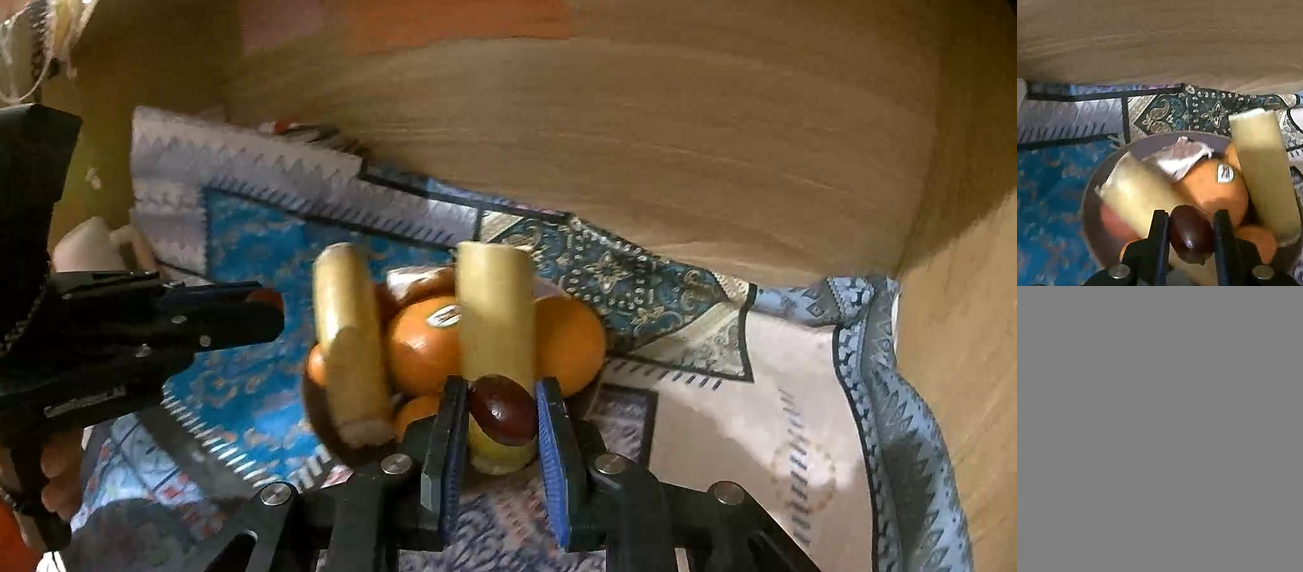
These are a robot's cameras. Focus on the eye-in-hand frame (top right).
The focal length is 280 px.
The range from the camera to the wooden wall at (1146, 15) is 10.9 inches.
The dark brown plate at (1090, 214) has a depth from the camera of 8.8 inches.
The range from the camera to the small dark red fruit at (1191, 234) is 4.1 inches.
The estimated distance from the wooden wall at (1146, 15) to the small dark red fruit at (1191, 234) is 9.6 inches.
